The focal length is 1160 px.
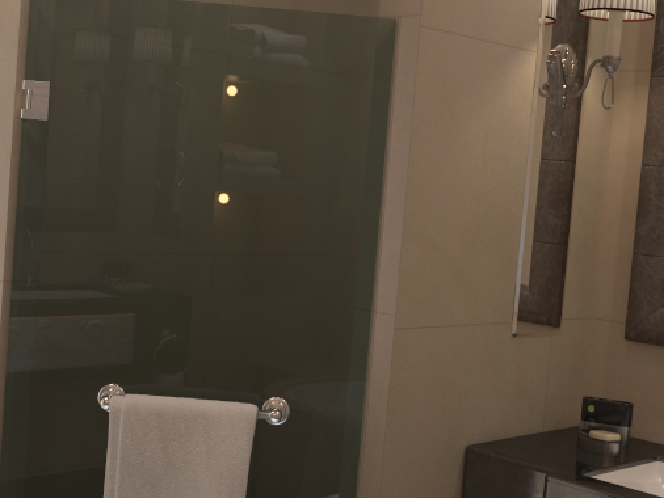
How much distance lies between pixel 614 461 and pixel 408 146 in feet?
2.85

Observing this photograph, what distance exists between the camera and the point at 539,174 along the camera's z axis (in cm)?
277

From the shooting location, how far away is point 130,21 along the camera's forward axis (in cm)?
591

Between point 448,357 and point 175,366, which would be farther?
point 175,366

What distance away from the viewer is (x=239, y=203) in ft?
19.0

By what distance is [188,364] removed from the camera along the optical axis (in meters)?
5.62

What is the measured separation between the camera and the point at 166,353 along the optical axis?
18.5 feet

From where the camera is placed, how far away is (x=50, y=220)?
5.74 metres

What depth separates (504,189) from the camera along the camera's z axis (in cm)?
269

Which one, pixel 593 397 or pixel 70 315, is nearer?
pixel 593 397

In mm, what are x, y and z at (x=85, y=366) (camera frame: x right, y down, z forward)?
(-1181, 564, 5611)

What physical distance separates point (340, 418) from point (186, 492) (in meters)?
3.13

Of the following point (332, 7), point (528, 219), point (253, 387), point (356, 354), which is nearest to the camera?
point (528, 219)

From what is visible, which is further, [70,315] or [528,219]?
[70,315]

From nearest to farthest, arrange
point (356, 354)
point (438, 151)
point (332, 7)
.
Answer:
point (438, 151), point (332, 7), point (356, 354)

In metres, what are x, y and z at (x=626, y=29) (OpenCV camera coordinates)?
(0.75, -0.56, 2.95)

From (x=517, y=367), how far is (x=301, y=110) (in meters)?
3.30

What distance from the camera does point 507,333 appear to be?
2755 millimetres

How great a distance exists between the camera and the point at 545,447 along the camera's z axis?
272cm

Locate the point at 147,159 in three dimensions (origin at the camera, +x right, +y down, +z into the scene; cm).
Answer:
(-92, -45, 581)

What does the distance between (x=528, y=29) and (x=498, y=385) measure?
84 centimetres

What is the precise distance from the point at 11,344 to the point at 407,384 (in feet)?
10.5

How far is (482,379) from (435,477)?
257 mm
